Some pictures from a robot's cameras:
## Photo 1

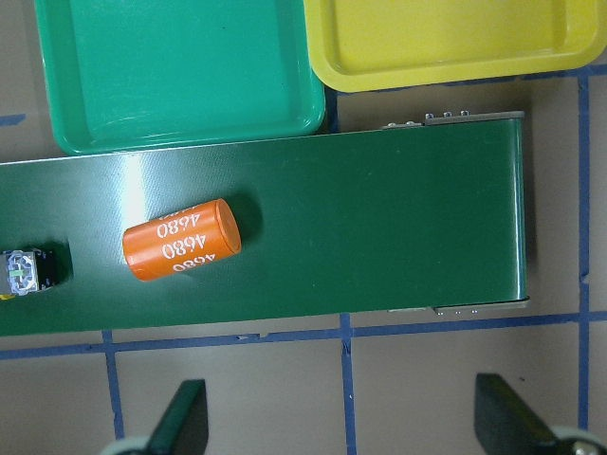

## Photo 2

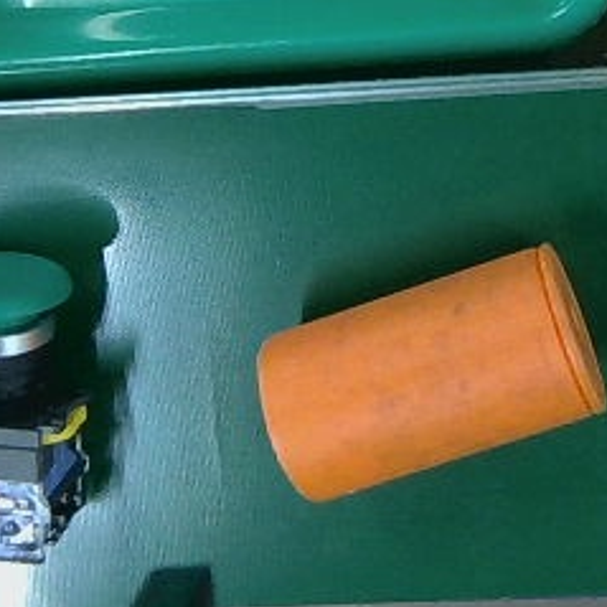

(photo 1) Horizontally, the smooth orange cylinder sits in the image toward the left.
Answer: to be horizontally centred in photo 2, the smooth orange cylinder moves left.
